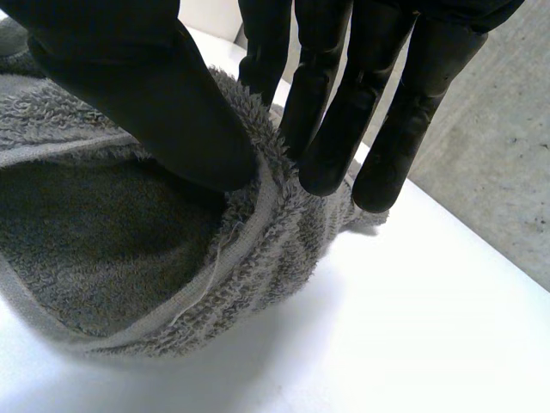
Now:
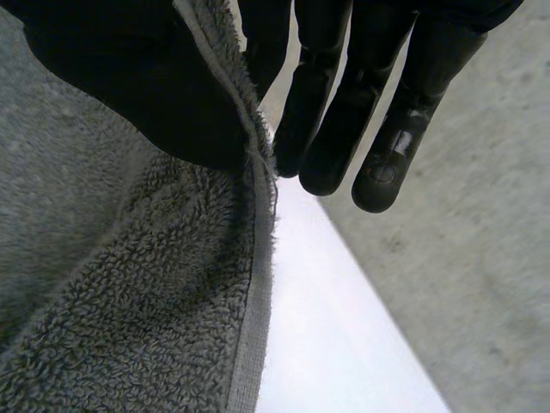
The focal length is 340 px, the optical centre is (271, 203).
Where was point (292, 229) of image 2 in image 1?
[434, 232]
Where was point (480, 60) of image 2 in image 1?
out of view
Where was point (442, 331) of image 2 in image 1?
out of view
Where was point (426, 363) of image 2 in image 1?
out of view
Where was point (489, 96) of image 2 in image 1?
out of view
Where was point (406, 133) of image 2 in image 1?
moved
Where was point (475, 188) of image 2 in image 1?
out of view
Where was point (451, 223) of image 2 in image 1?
out of view
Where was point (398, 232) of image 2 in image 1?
[540, 211]
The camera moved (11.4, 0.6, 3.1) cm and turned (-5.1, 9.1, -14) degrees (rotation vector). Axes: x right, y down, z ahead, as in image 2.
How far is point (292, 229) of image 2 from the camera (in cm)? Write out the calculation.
Match in image 1: (434, 232)
Lens distortion: small
With the camera's turn undone = (434, 232) rotated by (5.1, -9.1, 14) degrees = (364, 231)
Disparity in x = 364 − 292 = 72 px
Pixels from centre = 364 − 271 = 93 px
Depth = (focal length × move right − pixels from centre × move ahead) / disparity = (340 × 11.4 − 93 × 3.1) / 72 = (3876 − 288.3) / 72 = 3587.7 / 72 = 49.8 cm
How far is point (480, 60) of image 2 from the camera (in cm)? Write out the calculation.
Match in image 1: out of view, so can't triangulate
Depth ≈ 48.4 cm
